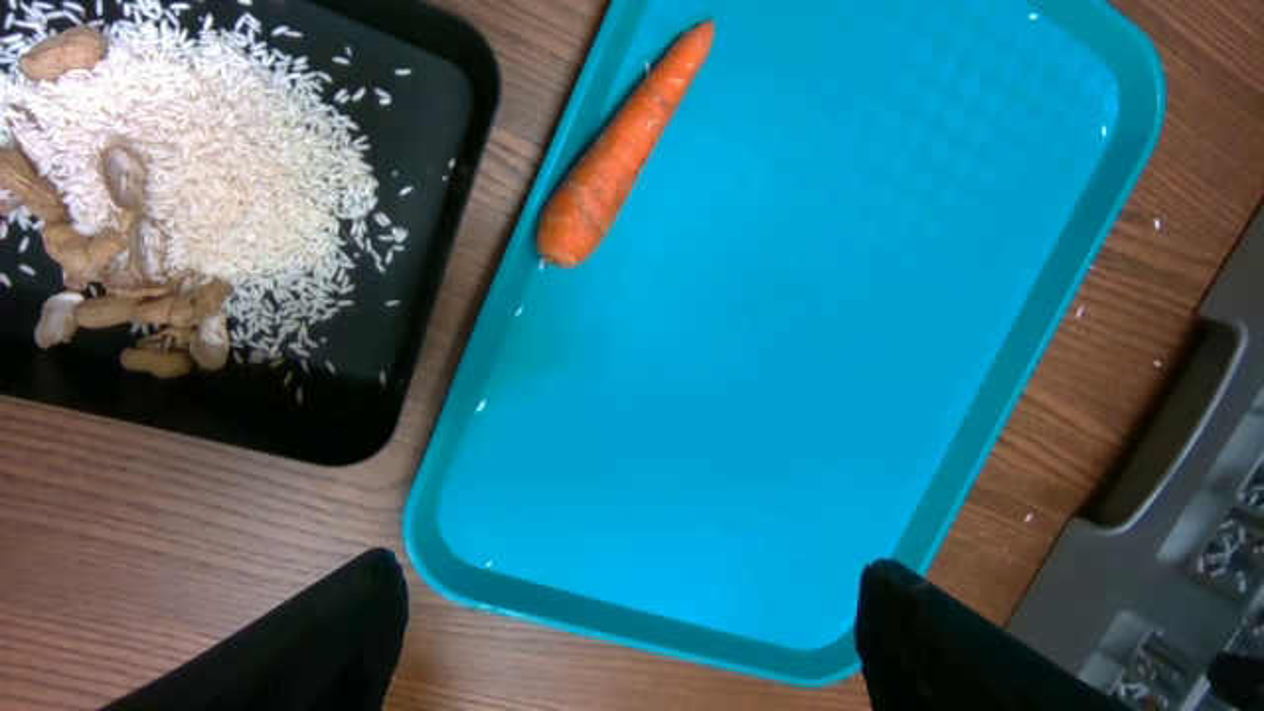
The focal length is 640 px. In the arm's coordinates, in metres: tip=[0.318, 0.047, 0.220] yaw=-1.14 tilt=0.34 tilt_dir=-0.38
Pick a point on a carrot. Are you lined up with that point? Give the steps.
Carrot: pixel (581, 210)
Going straight down, the gripper lands at: (515, 323)
Error right in the picture ~ 0.028 m
Error up in the picture ~ 0.053 m
Picture right, in the arm's axes = (cos(yaw), sin(yaw)) = (cos(-1.14), sin(-1.14)) = (0.418, -0.909)
Picture up, in the arm's axes = (-sin(yaw), cos(yaw)) = (0.909, 0.418)
Move = error right * picture right + error up * picture up = 0.028 * (0.418, -0.909) + 0.053 * (0.909, 0.418) = (0.060, -0.003) m
Goal = tip + move = (0.318, 0.047) + (0.060, -0.003) = (0.378, 0.044) m
Length of the move = sqrt(0.060**2 + (-0.003)**2) = 0.060 m
Lined up (within 0.02 m)? 0.060 >= 0.02, so no
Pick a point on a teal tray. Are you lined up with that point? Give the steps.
Teal tray: pixel (735, 394)
Going straight down, the gripper lands at: (515, 323)
Error right in the picture ~ 0.116 m
Error up in the picture ~ -0.042 m
Picture right, in the arm's axes = (cos(yaw), sin(yaw)) = (cos(-1.14), sin(-1.14)) = (0.418, -0.909)
Picture up, in the arm's axes = (-sin(yaw), cos(yaw)) = (0.909, 0.418)
Move = error right * picture right + error up * picture up = 0.116 * (0.418, -0.909) + (-0.042) * (0.909, 0.418) = (0.010, -0.123) m
Goal = tip + move = (0.318, 0.047) + (0.010, -0.123) = (0.328, -0.076) m
Length of the move = sqrt(0.010**2 + (-0.123)**2) = 0.123 m
Lined up (within 0.02 m)? 0.123 >= 0.02, so no
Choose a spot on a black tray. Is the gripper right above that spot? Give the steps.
Black tray: pixel (230, 405)
Going straight down, the gripper lands at: (515, 323)
Error right in the picture ~ -0.126 m
Error up in the picture ~ -0.032 m
Picture right, in the arm's axes = (cos(yaw), sin(yaw)) = (cos(-1.14), sin(-1.14)) = (0.418, -0.909)
Picture up, in the arm's axes = (-sin(yaw), cos(yaw)) = (0.909, 0.418)
Move = error right * picture right + error up * picture up = -0.126 * (0.418, -0.909) + (-0.032) * (0.909, 0.418) = (-0.082, 0.101) m
Goal = tip + move = (0.318, 0.047) + (-0.082, 0.101) = (0.236, 0.148) m
Length of the move = sqrt((-0.082)**2 + 0.101**2) = 0.130 m
Lined up (within 0.02 m)? 0.130 >= 0.02, so no
